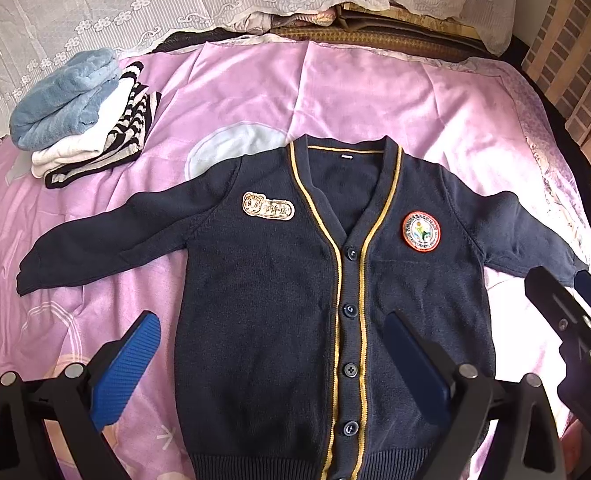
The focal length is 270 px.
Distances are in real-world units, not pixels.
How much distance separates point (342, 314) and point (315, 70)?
0.436 m

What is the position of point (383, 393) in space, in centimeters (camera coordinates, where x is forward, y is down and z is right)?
(21.7, 14.4, 8.5)

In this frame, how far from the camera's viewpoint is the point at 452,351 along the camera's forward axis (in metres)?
0.237

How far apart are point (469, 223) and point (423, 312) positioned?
5.45 inches

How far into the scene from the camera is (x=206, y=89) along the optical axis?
44.8cm

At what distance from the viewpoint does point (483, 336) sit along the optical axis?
0.752 feet

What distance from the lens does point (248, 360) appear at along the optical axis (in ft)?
0.770

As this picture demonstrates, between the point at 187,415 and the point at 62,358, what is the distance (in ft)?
0.570

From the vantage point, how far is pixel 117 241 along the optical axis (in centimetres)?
28.3

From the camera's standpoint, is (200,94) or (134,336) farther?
(200,94)

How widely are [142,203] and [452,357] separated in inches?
15.99

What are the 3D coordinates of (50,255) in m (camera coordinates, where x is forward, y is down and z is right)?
(0.255, 0.022, -0.328)

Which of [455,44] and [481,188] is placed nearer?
[481,188]

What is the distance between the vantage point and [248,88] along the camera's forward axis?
44.1cm

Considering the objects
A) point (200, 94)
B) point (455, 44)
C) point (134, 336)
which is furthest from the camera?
point (455, 44)

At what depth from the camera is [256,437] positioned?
0.644ft

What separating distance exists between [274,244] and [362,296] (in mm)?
105

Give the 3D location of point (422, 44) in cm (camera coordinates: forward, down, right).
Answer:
(53.9, -52.7, 36.1)

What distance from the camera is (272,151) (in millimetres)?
354

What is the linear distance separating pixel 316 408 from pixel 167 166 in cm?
36.0

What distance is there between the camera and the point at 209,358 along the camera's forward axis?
233 mm

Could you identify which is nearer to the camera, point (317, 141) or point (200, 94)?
point (317, 141)

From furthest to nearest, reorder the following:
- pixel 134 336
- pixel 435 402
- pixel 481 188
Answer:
pixel 481 188
pixel 134 336
pixel 435 402
